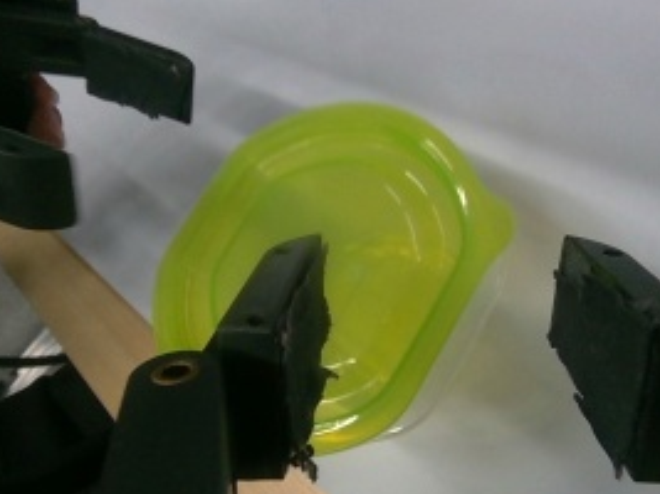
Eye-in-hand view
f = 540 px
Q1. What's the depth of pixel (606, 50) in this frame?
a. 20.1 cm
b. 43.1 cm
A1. a

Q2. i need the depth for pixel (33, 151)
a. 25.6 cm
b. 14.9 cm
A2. b

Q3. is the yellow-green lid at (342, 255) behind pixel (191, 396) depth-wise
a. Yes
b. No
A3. a

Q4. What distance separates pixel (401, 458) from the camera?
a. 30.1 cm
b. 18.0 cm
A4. b

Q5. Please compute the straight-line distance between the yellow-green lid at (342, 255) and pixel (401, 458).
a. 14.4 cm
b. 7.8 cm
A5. b

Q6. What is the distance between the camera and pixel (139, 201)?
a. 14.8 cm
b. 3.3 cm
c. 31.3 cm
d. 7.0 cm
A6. c

